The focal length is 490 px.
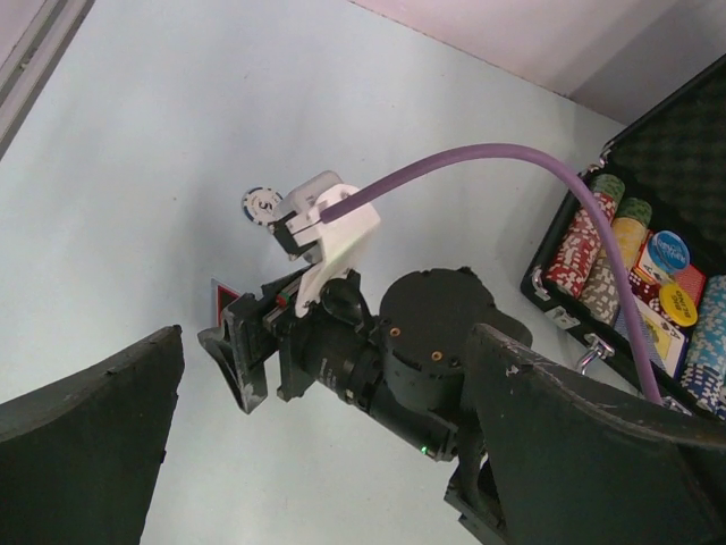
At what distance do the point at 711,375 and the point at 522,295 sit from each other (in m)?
0.211

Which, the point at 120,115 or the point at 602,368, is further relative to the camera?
the point at 602,368

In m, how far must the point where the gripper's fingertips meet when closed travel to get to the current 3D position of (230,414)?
0.274

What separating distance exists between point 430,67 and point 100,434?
606mm

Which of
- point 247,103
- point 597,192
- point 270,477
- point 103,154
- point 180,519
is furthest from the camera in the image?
point 597,192

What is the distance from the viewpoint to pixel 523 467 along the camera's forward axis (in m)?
0.109

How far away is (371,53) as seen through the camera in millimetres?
582

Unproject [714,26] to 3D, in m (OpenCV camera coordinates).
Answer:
(0.400, -0.281, 0.585)

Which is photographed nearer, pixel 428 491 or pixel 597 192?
pixel 428 491

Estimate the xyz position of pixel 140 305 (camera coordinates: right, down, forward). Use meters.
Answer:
(-0.184, 0.028, 0.389)

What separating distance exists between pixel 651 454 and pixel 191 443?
364 millimetres

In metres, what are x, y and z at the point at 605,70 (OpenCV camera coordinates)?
(0.311, -0.260, 0.650)

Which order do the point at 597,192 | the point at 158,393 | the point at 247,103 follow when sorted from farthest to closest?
the point at 597,192 → the point at 247,103 → the point at 158,393

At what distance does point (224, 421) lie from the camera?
1.257 ft

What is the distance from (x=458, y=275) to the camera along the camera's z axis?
0.789ft

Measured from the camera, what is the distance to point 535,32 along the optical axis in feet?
2.000

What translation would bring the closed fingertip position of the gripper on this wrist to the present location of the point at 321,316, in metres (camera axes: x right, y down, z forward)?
(-0.014, 0.009, 0.163)

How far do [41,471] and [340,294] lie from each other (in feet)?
0.782

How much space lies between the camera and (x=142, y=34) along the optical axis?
0.477m

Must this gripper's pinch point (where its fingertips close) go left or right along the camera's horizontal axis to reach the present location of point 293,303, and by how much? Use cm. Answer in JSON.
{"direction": "left", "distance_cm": 3.0}

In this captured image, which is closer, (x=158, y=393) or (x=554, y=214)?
(x=158, y=393)

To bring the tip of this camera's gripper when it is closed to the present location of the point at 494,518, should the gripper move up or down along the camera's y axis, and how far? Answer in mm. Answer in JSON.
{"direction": "down", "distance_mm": 100}

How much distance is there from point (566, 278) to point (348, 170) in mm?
247

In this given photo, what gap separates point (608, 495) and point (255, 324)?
0.236 m

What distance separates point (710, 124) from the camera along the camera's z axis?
1.728 feet

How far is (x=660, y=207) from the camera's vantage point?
606 mm

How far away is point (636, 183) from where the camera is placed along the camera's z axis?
60.3cm
